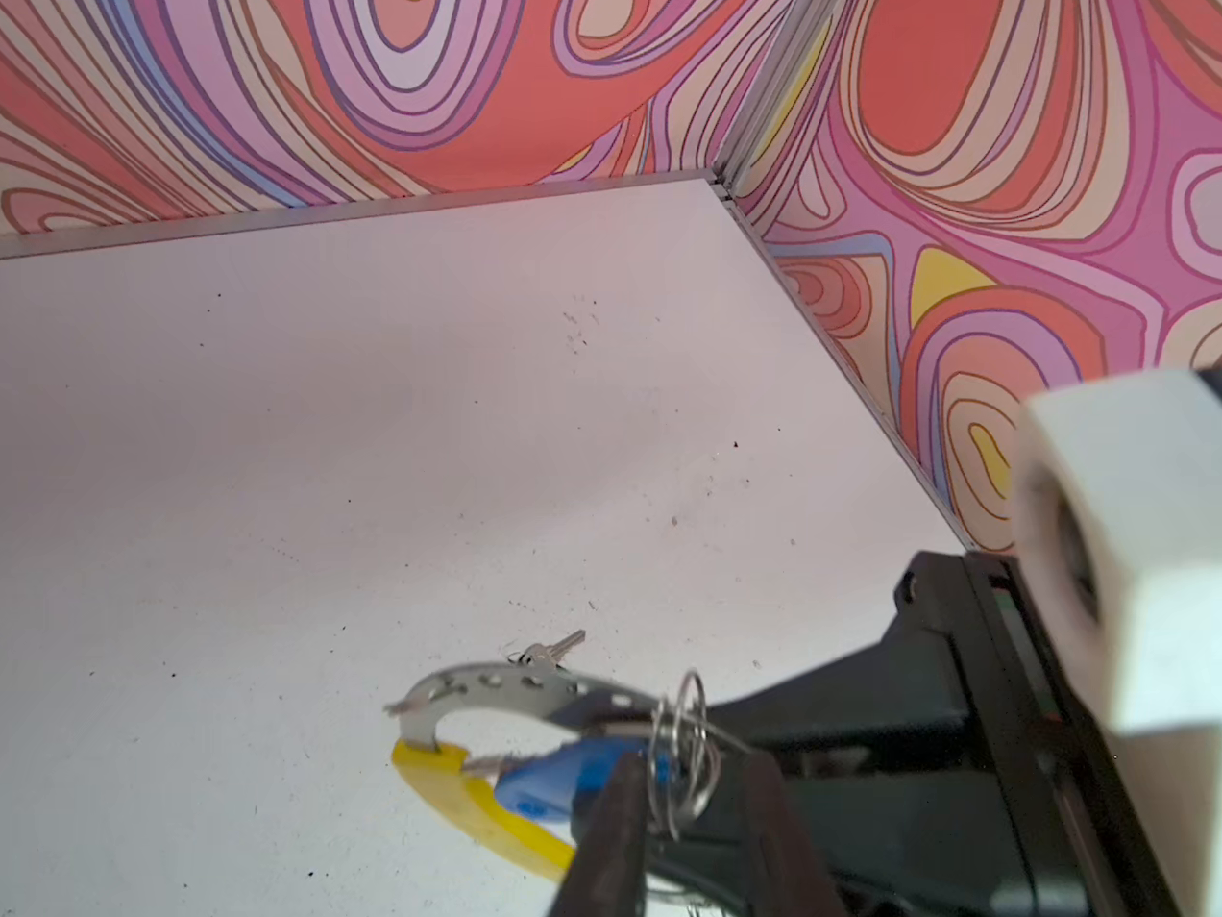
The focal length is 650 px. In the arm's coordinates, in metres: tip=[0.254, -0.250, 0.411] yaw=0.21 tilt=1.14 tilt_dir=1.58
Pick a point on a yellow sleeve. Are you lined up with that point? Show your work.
Yellow sleeve: pixel (485, 810)
Going straight down, the gripper lands at: (410, 905)
Error right in the picture ≈ -0.017 m, after correcting for the viewing angle (in raw pixels, the point is right of the landing spot)
Error up in the picture ≈ 0.007 m
Picture right, in the arm's axes = (cos(yaw), sin(yaw)) = (cos(0.21), sin(0.21)) = (0.978, 0.208)
Picture up, in the arm's axes = (-sin(yaw), cos(yaw)) = (-0.208, 0.978)
Move = error right · picture right + error up · picture up = -0.017 · (0.978, 0.208) + 0.007 · (-0.208, 0.978) = (-0.018, 0.003) m
Target = tip + move = (0.254, -0.250) + (-0.018, 0.003) = (0.236, -0.247) m
Length of the move = √((-0.018)² + 0.003²) = 0.018 m
Lined up (within 0.02 m)? 0.018 < 0.02, so yes
